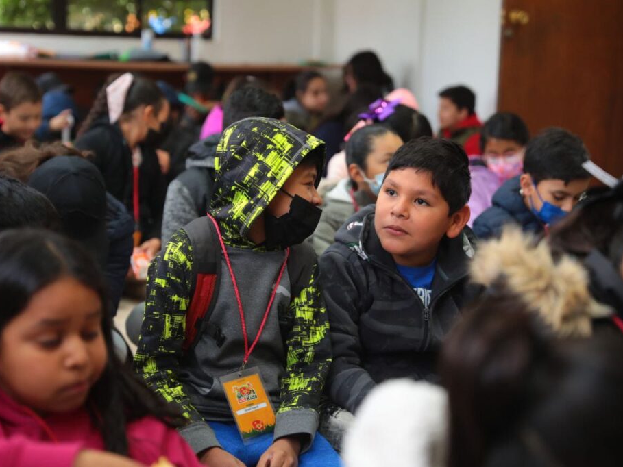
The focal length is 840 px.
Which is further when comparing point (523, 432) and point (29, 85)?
point (29, 85)

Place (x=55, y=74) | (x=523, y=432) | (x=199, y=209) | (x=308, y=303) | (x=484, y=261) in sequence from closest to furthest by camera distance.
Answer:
(x=523, y=432) → (x=484, y=261) → (x=308, y=303) → (x=199, y=209) → (x=55, y=74)

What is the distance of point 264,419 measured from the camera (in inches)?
83.1

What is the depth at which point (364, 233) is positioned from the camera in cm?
240

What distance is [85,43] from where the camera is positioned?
8.49 meters

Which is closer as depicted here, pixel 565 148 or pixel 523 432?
pixel 523 432

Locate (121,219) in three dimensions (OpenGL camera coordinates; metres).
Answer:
(-0.70, 0.05, -3.07)

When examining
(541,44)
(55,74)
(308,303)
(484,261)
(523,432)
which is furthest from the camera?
(55,74)

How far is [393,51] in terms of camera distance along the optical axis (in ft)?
26.5

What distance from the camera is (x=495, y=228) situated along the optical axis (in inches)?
131

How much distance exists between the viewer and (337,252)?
7.82 ft

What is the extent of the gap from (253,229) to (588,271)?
101 cm

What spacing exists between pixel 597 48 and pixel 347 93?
221cm

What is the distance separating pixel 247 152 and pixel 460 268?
677mm

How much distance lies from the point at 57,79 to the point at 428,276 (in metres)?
5.97

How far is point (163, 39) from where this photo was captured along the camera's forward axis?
879cm

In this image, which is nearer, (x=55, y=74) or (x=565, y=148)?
(x=565, y=148)

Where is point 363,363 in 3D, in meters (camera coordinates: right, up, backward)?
(0.15, -0.37, -2.34)

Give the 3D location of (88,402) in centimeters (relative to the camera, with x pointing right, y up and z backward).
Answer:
(-41, -31, -151)

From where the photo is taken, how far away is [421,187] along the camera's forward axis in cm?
232

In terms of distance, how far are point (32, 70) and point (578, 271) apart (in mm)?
7841

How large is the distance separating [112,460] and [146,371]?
0.76 m

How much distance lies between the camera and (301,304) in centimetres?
221
